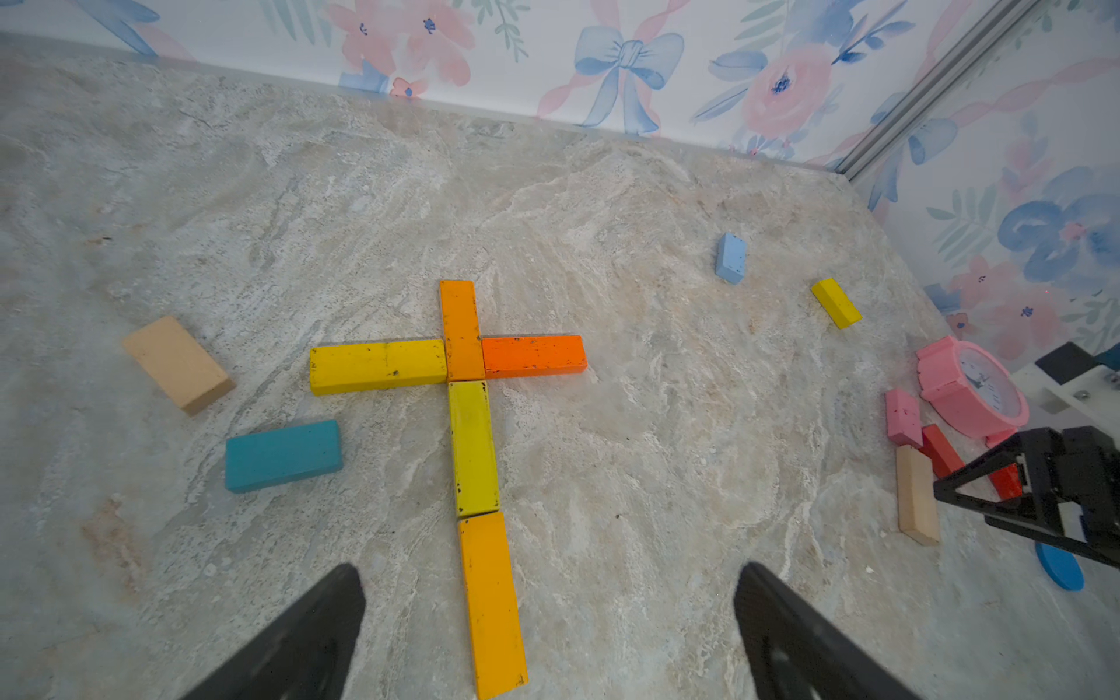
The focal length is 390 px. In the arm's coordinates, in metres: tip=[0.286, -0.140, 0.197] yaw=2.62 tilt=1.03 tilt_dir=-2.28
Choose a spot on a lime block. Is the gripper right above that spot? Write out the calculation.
Lime block: pixel (473, 448)
Spot straight below the gripper: (470, 594)
Offset right in the image: about -0.007 m
Offset up in the image: about 0.082 m
Image right, in the arm's axes = (cos(yaw), sin(yaw)) = (cos(2.62), sin(2.62)) = (-0.867, 0.498)
Image up, in the arm's axes = (-sin(yaw), cos(yaw)) = (-0.498, -0.867)
Move = offset right * image right + offset up * image up = -0.007 * (-0.867, 0.498) + 0.082 * (-0.498, -0.867) = (-0.035, -0.075) m
Goal = tip + move = (0.286, -0.140) + (-0.035, -0.075) = (0.251, -0.215) m
Length of the move = sqrt((-0.035)^2 + (-0.075)^2) = 0.083 m
Lined up (within 0.02 m)? 0.083 >= 0.02, so no
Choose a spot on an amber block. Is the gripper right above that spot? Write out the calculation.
Amber block: pixel (492, 602)
Spot straight below the gripper: (470, 594)
Offset right in the image: about 0.013 m
Offset up in the image: about -0.004 m
Image right, in the arm's axes = (cos(yaw), sin(yaw)) = (cos(2.62), sin(2.62)) = (-0.867, 0.498)
Image up, in the arm's axes = (-sin(yaw), cos(yaw)) = (-0.498, -0.867)
Move = offset right * image right + offset up * image up = 0.013 * (-0.867, 0.498) + (-0.004) * (-0.498, -0.867) = (-0.009, 0.010) m
Goal = tip + move = (0.286, -0.140) + (-0.009, 0.010) = (0.277, -0.130) m
Length of the move = sqrt((-0.009)^2 + 0.010^2) = 0.013 m
Lined up (within 0.02 m)? 0.013 < 0.02, so yes
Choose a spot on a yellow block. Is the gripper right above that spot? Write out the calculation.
Yellow block: pixel (377, 365)
Spot straight below the gripper: (470, 594)
Offset right in the image: about -0.079 m
Offset up in the image: about 0.132 m
Image right, in the arm's axes = (cos(yaw), sin(yaw)) = (cos(2.62), sin(2.62)) = (-0.867, 0.498)
Image up, in the arm's axes = (-sin(yaw), cos(yaw)) = (-0.498, -0.867)
Move = offset right * image right + offset up * image up = -0.079 * (-0.867, 0.498) + 0.132 * (-0.498, -0.867) = (0.003, -0.154) m
Goal = tip + move = (0.286, -0.140) + (0.003, -0.154) = (0.289, -0.294) m
Length of the move = sqrt(0.003^2 + (-0.154)^2) = 0.154 m
Lined up (within 0.02 m)? 0.154 >= 0.02, so no
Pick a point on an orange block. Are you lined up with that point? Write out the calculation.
Orange block: pixel (461, 331)
Spot straight below the gripper: (470, 594)
Offset right in the image: about -0.025 m
Offset up in the image: about 0.169 m
Image right, in the arm's axes = (cos(yaw), sin(yaw)) = (cos(2.62), sin(2.62)) = (-0.867, 0.498)
Image up, in the arm's axes = (-sin(yaw), cos(yaw)) = (-0.498, -0.867)
Move = offset right * image right + offset up * image up = -0.025 * (-0.867, 0.498) + 0.169 * (-0.498, -0.867) = (-0.062, -0.159) m
Goal = tip + move = (0.286, -0.140) + (-0.062, -0.159) = (0.224, -0.299) m
Length of the move = sqrt((-0.062)^2 + (-0.159)^2) = 0.171 m
Lined up (within 0.02 m)? 0.171 >= 0.02, so no
